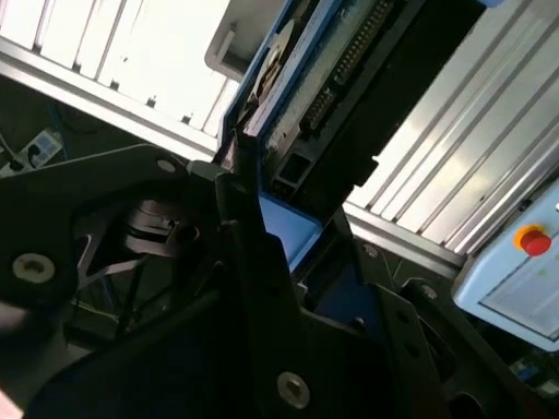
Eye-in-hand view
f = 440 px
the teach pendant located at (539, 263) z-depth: 21.8 inches
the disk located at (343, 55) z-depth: 4.5 inches
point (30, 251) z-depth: 2.6 inches
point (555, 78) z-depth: 18.5 inches
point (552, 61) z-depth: 18.1 inches
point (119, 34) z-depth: 16.1 inches
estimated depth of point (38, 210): 2.9 inches
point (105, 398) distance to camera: 2.2 inches
